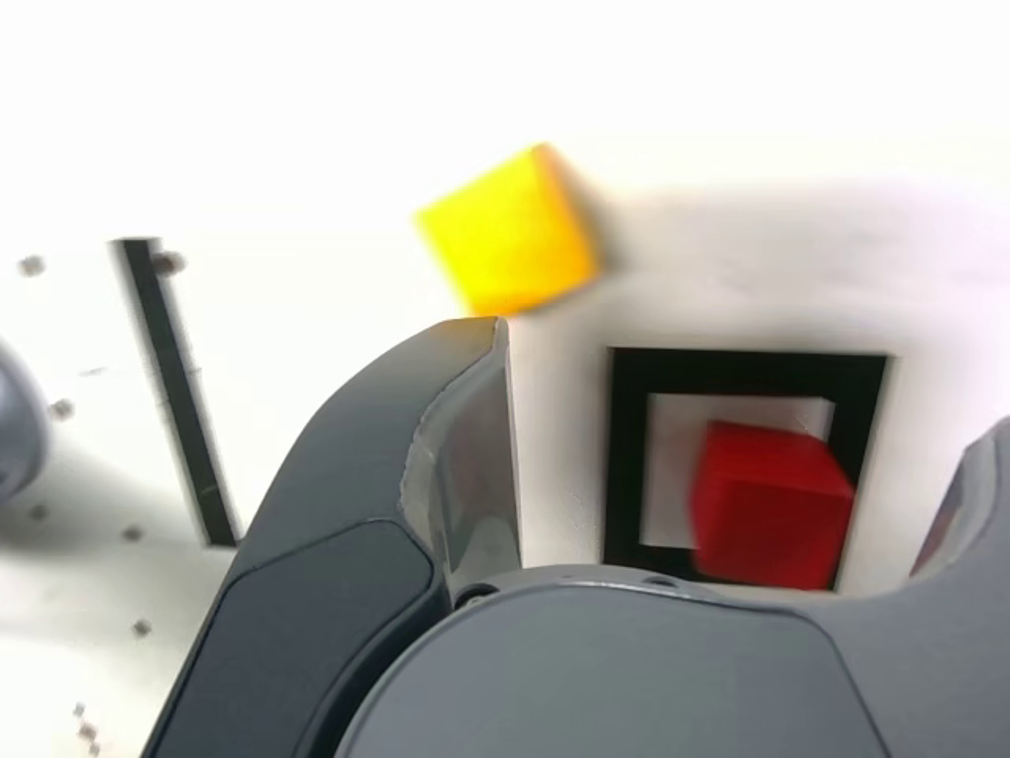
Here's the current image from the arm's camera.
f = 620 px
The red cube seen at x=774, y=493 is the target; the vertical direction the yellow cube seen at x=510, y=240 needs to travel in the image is down.
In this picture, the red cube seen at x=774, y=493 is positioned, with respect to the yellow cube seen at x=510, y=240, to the right.
